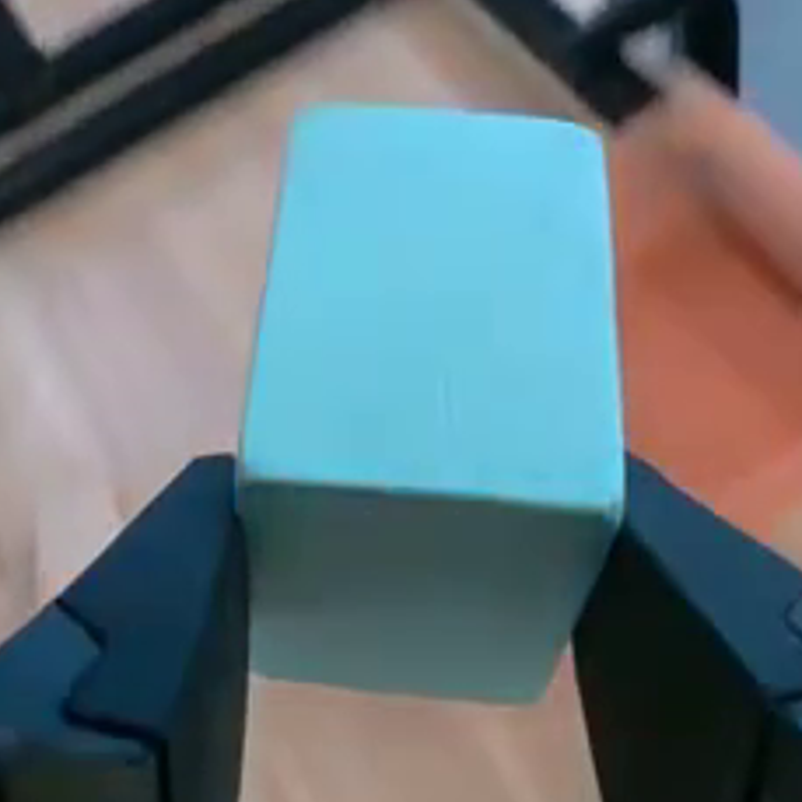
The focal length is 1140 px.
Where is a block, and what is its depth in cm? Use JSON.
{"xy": [432, 411], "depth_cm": 9.0}
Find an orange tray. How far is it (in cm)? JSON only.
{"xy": [782, 309], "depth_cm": 42.8}
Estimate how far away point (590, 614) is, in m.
0.091
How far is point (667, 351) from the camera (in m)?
0.431
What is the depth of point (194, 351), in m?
0.490
